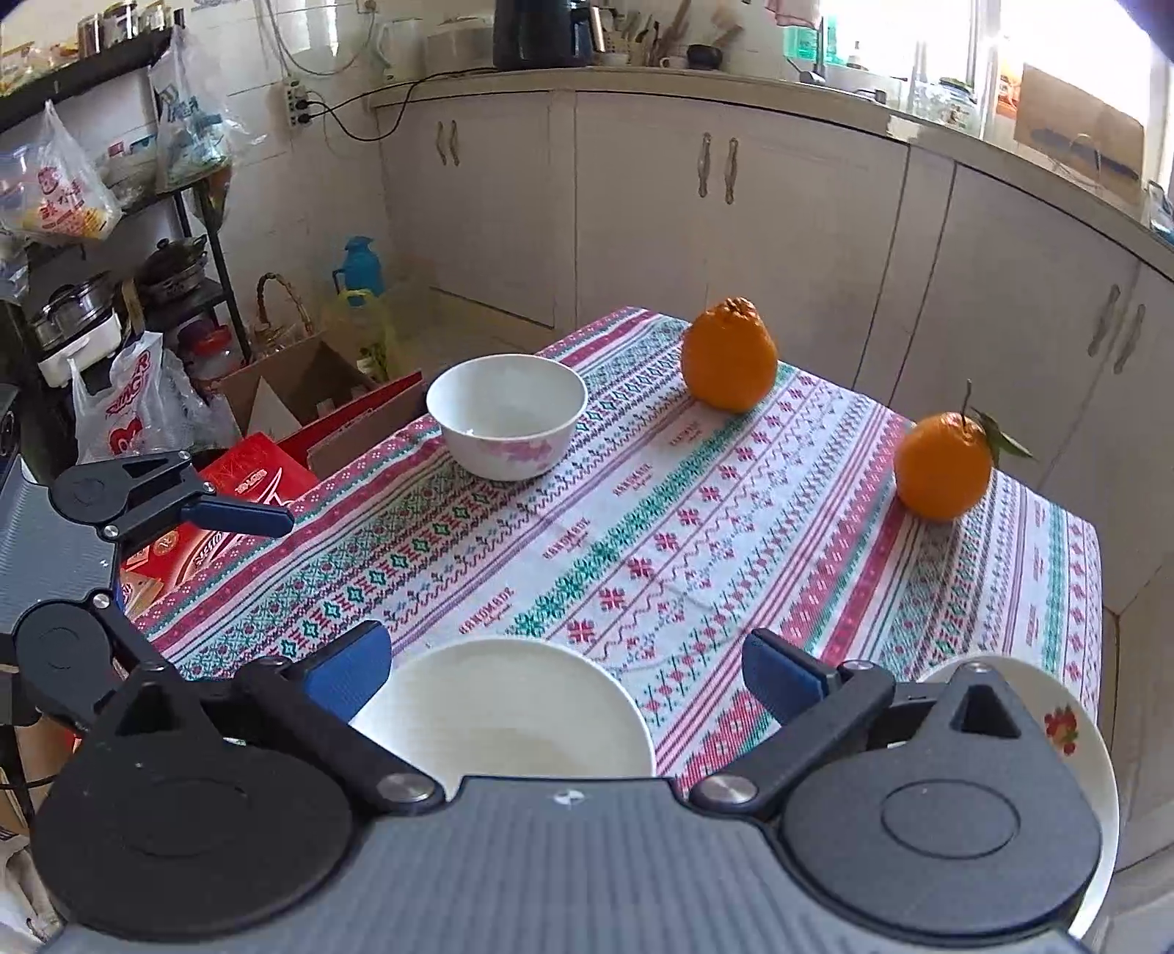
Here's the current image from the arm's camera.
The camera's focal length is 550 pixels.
Depth-wise, of the cloth at (682, 528) and the white bowl at (507, 412), the nearer is the cloth.
To grasp the white bowl at (507, 412), the gripper must open about 96 millimeters.
